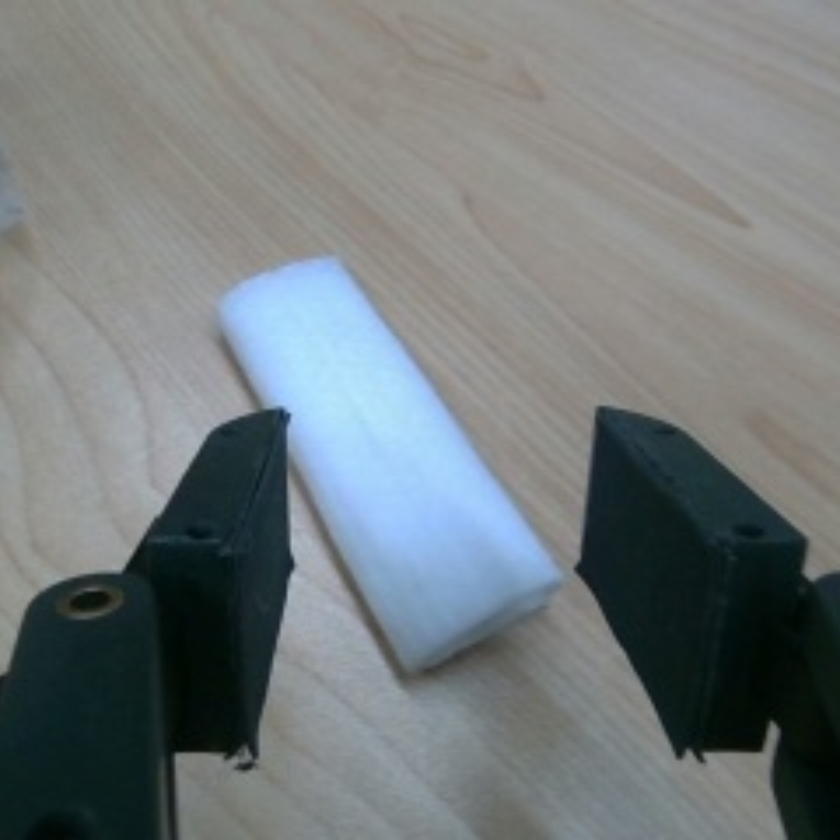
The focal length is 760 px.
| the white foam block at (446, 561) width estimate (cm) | 3.1 |
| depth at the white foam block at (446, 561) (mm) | 131 |
